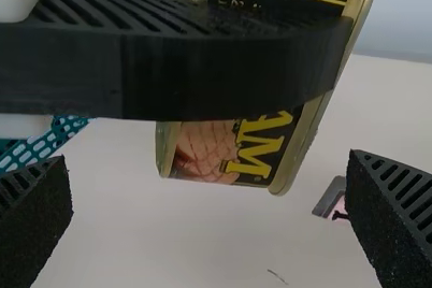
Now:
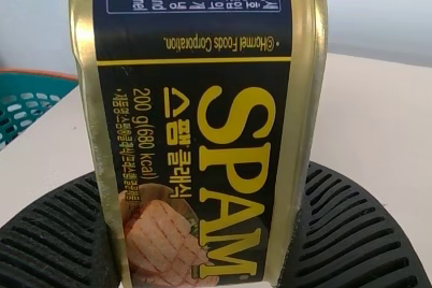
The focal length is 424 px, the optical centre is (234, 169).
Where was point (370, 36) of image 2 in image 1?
[408, 37]
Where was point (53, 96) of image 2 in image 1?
hidden
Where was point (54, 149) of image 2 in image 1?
[114, 142]
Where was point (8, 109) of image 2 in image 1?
hidden
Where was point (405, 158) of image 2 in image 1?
out of view
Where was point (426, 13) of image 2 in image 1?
out of view
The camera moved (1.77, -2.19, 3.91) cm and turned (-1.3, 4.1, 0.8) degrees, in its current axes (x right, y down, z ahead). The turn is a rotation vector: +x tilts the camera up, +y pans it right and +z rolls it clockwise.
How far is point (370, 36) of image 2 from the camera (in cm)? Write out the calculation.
Same point in image 1: (408, 37)
Lens distortion: small
Corrected for the turn = (408, 37) rotated by (1.3, -4.1, -0.8) degrees = (373, 28)
Disparity in y = 28 - 36 = -8 px, too small to triangulate
Depth by eye ≈ 48.8 cm
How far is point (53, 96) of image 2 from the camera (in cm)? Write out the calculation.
Same point in image 1: hidden, so can't triangulate
Depth by eye ≈ 79.7 cm
